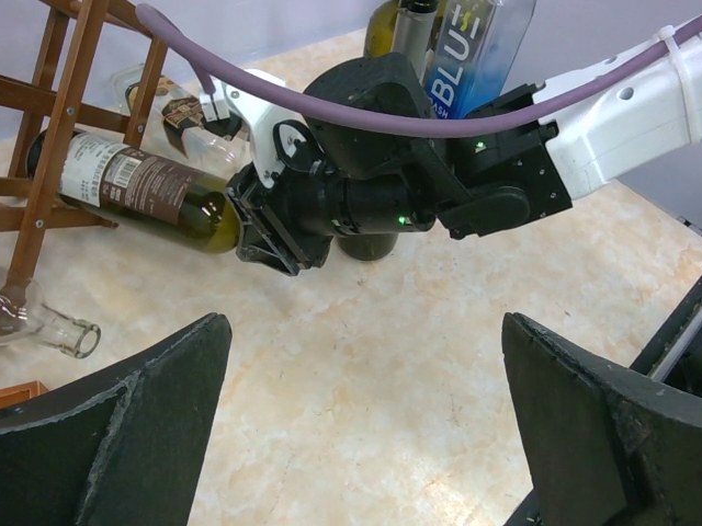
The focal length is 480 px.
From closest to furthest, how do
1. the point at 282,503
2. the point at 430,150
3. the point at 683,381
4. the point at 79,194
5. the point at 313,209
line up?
the point at 430,150
the point at 313,209
the point at 282,503
the point at 79,194
the point at 683,381

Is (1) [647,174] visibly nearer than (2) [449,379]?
No

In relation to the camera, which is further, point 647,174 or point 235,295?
point 647,174

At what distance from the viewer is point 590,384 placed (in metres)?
0.090

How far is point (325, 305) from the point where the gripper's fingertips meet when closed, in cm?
36.8

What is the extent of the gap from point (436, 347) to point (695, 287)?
378mm

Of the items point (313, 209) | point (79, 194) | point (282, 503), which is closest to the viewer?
point (313, 209)

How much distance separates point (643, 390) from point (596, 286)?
553mm

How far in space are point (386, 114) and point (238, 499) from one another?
1.068 feet

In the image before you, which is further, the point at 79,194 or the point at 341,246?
the point at 341,246

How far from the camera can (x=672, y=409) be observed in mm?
74

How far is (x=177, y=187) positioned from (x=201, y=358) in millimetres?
322

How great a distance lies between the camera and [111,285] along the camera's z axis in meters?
0.497

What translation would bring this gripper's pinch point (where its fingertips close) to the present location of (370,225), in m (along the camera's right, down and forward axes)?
(0.010, -0.046, 0.187)

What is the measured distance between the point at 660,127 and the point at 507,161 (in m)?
0.083

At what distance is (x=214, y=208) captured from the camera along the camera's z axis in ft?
1.351

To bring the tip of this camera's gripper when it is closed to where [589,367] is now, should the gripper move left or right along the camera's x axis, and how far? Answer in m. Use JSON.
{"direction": "right", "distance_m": 0.045}

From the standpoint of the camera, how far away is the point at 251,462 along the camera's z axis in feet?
1.343

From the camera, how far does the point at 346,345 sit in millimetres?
488

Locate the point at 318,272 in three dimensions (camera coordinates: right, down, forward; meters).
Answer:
(-0.036, 0.011, 0.539)

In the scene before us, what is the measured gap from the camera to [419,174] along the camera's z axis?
30.3cm

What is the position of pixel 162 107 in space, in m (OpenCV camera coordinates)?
(-0.229, -0.189, 0.580)

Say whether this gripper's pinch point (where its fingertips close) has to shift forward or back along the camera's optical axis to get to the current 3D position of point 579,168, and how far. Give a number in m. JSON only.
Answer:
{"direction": "forward", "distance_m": 0.124}

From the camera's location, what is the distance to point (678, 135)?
25.5cm

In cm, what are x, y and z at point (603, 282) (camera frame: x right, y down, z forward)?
(31.7, 2.4, 58.2)

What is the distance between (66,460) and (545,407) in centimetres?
9.8

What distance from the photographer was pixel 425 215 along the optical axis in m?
0.319
